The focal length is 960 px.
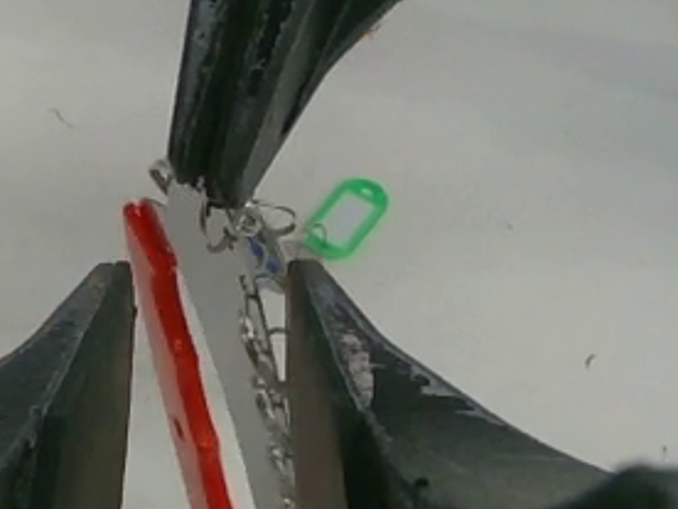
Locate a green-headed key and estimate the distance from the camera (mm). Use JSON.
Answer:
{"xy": [347, 217], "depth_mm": 401}

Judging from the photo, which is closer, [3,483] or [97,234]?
[3,483]

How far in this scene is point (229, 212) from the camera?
0.493 feet

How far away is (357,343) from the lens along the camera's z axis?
109mm

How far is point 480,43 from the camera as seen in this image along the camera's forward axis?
0.492 meters

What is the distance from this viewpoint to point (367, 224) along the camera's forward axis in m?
0.400

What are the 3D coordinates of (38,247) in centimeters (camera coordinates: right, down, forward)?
(-11.8, -0.3, 36.8)

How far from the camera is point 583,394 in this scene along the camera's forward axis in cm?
36.4

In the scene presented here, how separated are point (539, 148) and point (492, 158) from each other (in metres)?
0.025

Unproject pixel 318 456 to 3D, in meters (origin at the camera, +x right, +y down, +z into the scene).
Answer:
(-0.002, 0.020, 0.101)

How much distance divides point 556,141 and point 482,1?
10.9cm

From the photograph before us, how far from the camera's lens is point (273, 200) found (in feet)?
1.319

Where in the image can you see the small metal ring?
(237,220)

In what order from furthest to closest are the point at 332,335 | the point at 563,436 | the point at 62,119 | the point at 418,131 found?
the point at 418,131
the point at 62,119
the point at 563,436
the point at 332,335

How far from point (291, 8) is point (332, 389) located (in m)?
0.056

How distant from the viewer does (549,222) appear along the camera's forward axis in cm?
41.7

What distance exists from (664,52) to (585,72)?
51mm

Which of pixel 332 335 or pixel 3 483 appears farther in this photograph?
pixel 332 335

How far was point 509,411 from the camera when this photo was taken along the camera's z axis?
0.355 m
